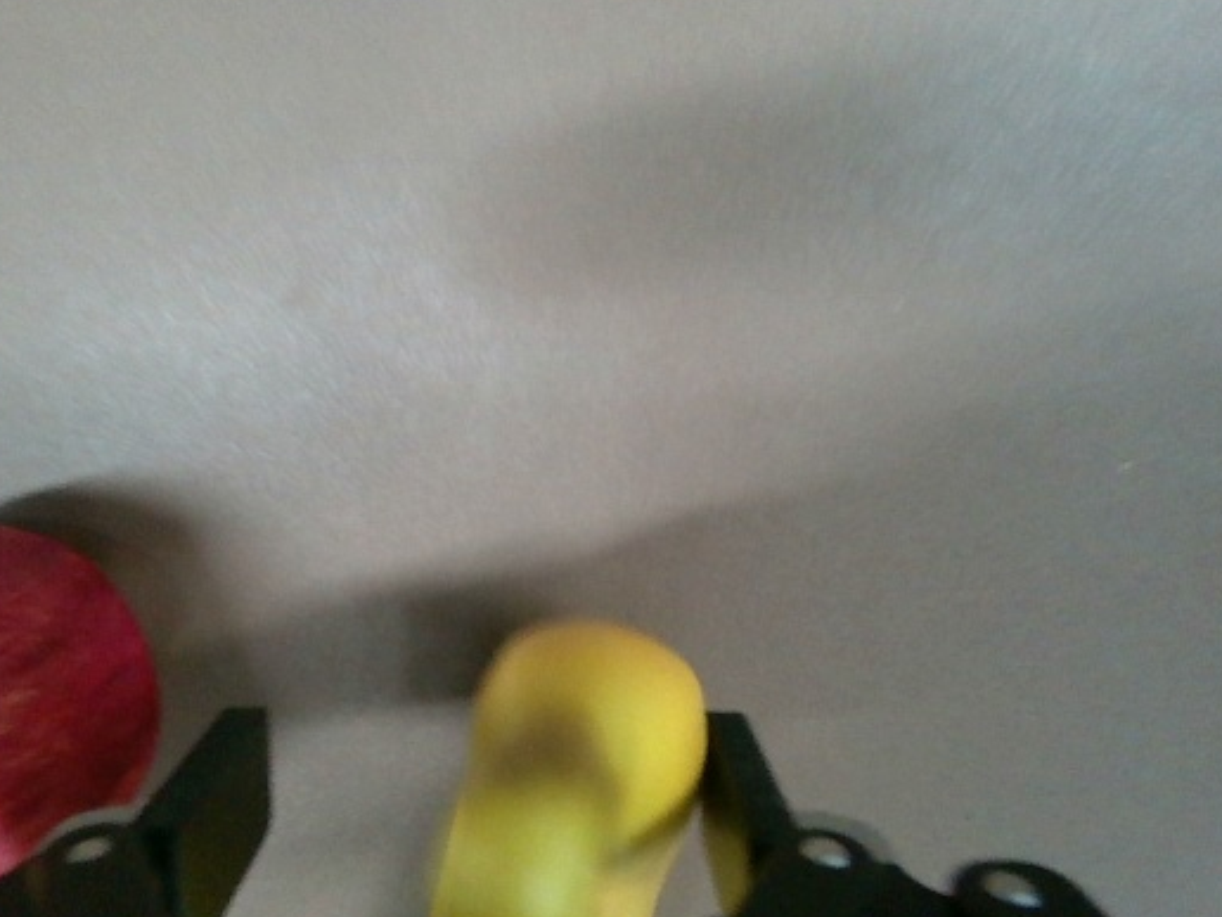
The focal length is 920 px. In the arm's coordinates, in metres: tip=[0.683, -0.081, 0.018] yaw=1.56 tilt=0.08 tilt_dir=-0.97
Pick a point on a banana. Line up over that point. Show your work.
Banana: at (557, 799)
Where the gripper would land: (482, 776)
Gap right in the picture ~ 0.016 m
Gap up in the picture ~ 0.015 m, after correcting for the viewing angle (in raw pixels, the point is below the landing spot)
Picture right, in the arm's axes = (cos(yaw), sin(yaw)) = (cos(1.56), sin(1.56)) = (0.011, 1.000)
Picture up, in the arm's axes = (-sin(yaw), cos(yaw)) = (-1.000, 0.011)
Move = gap right * picture right + gap up * picture up = 0.016 * (0.011, 1.000) + 0.015 * (-1.000, 0.011) = (-0.015, 0.016) m
Target = tip + move = (0.683, -0.081) + (-0.015, 0.016) = (0.668, -0.065) m
Length of the move = sqrt((-0.015)**2 + 0.016**2) = 0.022 m
Lined up to begin with (within 0.02 m)? 0.022 >= 0.02, so no
